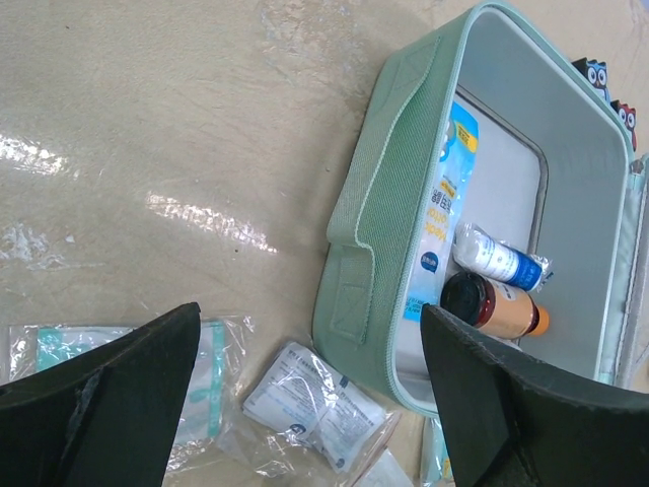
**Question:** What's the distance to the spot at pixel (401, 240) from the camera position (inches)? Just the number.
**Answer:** 8.3

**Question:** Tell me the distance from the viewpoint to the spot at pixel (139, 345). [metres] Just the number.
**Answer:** 0.100

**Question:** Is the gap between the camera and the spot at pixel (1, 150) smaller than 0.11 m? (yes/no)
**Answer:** no

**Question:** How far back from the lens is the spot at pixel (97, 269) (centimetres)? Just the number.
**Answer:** 20.1

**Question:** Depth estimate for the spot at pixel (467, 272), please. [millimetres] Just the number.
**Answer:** 305

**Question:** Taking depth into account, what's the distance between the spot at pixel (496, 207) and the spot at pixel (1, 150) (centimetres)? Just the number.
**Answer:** 35.0

